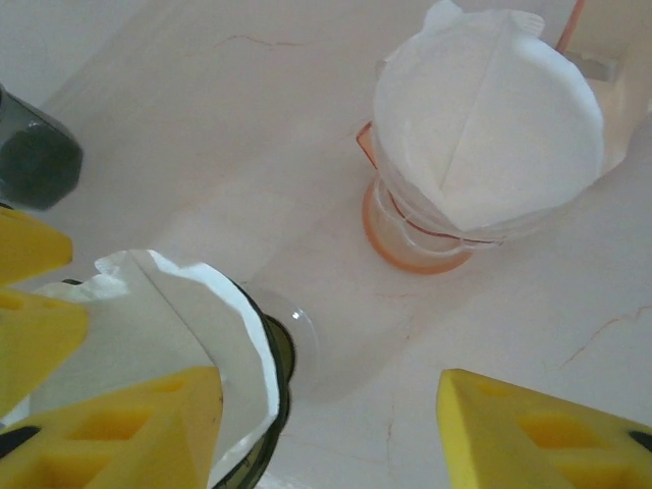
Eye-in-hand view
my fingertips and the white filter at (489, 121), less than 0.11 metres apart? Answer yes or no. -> No.
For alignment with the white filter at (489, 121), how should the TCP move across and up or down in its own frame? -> Right 0.077 metres, up 0.039 metres.
